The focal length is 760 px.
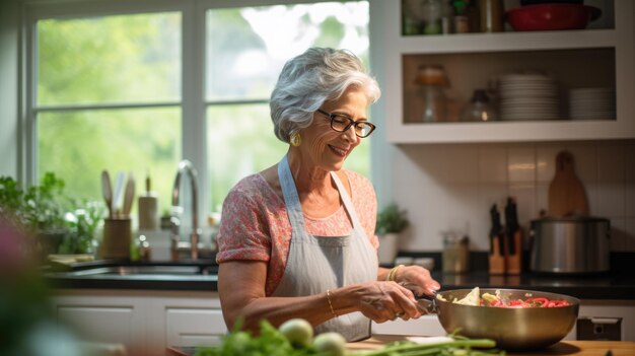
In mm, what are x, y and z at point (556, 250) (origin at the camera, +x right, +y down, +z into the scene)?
(993, 299, 3150)

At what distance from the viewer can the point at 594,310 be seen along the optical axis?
2.85m

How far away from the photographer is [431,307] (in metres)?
1.68

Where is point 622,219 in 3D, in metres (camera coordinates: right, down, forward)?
(1.38, 0.19, 3.42)

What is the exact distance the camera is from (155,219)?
3902 millimetres

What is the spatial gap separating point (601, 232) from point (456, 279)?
0.64 meters

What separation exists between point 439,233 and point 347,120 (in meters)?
1.69

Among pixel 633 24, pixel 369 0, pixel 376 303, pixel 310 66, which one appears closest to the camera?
pixel 376 303

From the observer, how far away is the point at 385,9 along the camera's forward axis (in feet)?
10.9

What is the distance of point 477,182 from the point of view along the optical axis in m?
3.54

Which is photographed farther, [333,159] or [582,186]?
[582,186]

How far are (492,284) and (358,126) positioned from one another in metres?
1.23

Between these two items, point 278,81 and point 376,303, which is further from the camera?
point 278,81

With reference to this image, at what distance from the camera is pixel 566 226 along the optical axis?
3.13m

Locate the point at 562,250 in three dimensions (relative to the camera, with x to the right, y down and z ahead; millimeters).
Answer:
(1015, 299, 3141)

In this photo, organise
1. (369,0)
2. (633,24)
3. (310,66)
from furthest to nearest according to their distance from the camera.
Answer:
(369,0), (633,24), (310,66)

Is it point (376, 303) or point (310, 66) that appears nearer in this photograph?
point (376, 303)

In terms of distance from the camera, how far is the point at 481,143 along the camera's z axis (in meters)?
3.53

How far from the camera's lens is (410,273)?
187 centimetres

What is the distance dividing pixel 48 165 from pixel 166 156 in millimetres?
720

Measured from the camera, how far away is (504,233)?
11.0 feet

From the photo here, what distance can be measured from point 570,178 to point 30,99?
9.39ft

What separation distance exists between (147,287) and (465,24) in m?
1.75
